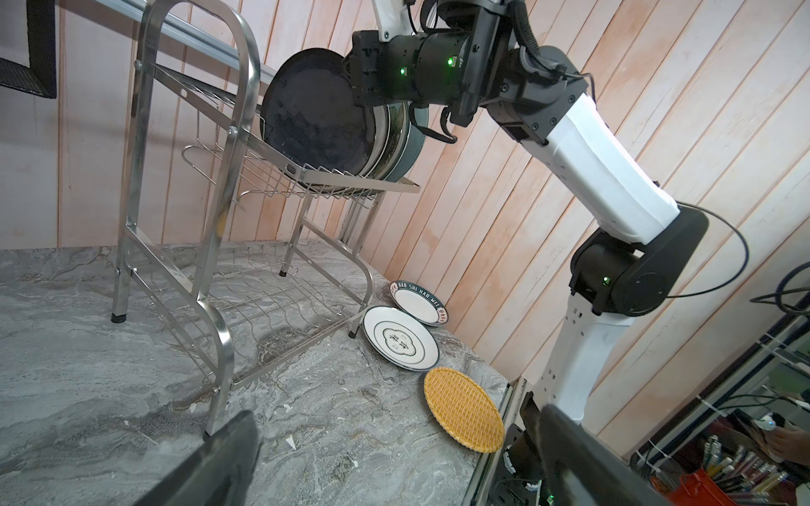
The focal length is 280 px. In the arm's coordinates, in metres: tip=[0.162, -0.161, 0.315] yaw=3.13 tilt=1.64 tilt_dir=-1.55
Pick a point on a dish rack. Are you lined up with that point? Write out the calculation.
Dish rack: at (230, 129)
Spot straight below the gripper: below the picture
Error right in the picture ≈ -0.168 m
Error up in the picture ≈ 0.209 m
Picture right, in the arm's axes = (cos(yaw), sin(yaw)) = (cos(3.13), sin(3.13)) = (-1.000, 0.012)
Picture up, in the arm's axes = (-sin(yaw), cos(yaw)) = (-0.012, -1.000)
Move = error right × picture right + error up × picture up = -0.168 × (-1.000, 0.012) + 0.209 × (-0.012, -1.000) = (0.165, -0.211) m
Target = tip + move = (0.162, -0.161) + (0.165, -0.211) = (0.327, -0.372) m
Length of the move = √(0.165² + (-0.211)²) = 0.268 m
Lined up (within 0.02 m)? 0.268 ≥ 0.02, so no
